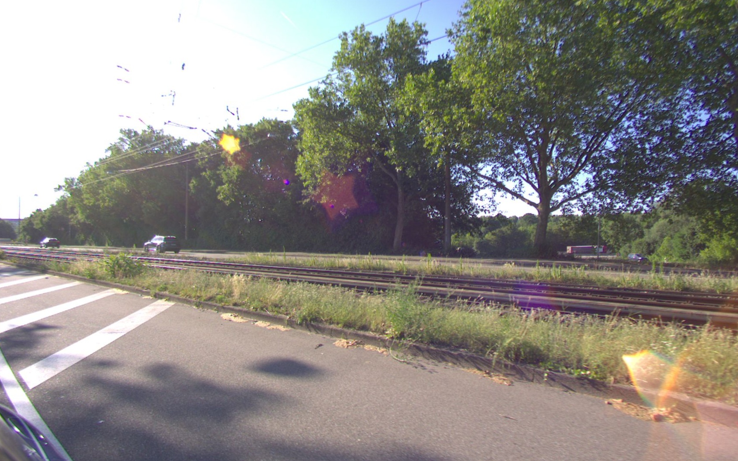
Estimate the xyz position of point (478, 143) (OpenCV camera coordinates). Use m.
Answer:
(7.19, -5.55, 28.18)

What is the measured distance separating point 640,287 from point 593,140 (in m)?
19.3

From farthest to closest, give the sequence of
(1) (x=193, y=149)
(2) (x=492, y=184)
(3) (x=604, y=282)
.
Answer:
(1) (x=193, y=149) > (2) (x=492, y=184) > (3) (x=604, y=282)

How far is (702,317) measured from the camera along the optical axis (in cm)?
715

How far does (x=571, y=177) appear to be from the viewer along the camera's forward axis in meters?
27.9

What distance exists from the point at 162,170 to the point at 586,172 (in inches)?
2172

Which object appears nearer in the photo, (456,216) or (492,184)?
(492,184)

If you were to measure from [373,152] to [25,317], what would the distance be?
101 ft

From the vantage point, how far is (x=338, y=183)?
37816 mm

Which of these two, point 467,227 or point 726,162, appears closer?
point 726,162

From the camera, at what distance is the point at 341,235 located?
129 feet

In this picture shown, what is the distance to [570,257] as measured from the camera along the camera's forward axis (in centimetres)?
2668

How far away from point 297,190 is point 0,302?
31.8 m

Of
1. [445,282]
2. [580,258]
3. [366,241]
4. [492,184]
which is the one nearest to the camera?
[445,282]

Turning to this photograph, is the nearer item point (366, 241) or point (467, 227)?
point (467, 227)

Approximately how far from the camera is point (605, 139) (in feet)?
103

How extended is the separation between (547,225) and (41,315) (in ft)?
88.7

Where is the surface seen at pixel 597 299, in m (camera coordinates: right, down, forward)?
(5.45, 1.59, 10.21)

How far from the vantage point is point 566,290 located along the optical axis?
10841 mm

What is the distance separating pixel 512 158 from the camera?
35.0 meters

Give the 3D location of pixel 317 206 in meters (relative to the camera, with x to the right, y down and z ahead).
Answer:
(-4.62, -2.08, 39.17)

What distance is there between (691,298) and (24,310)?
46.3 feet

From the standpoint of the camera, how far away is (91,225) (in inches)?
3028
